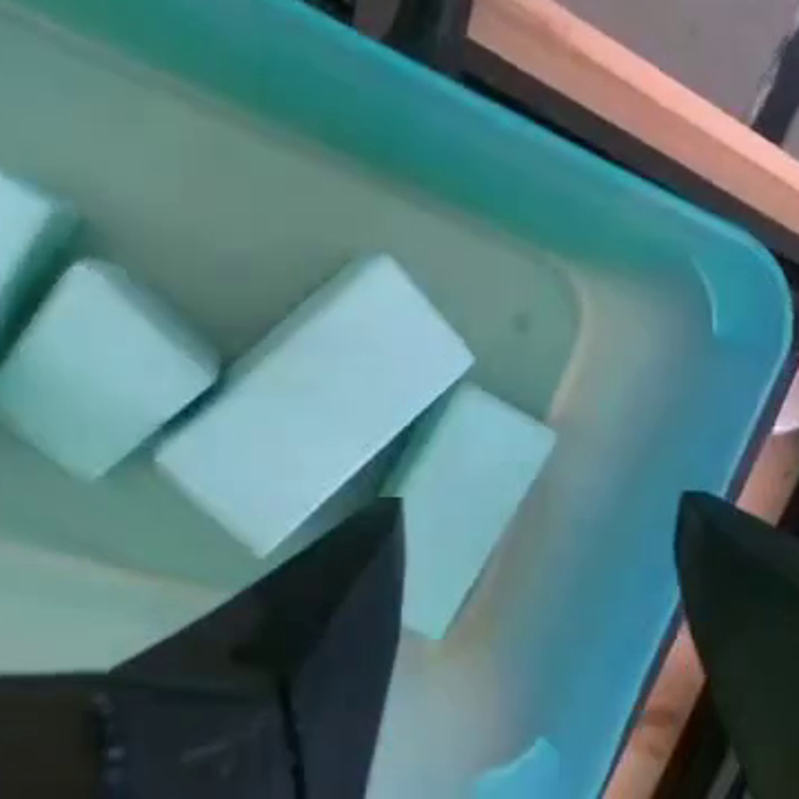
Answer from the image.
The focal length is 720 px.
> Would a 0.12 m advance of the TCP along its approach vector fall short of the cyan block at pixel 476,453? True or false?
false
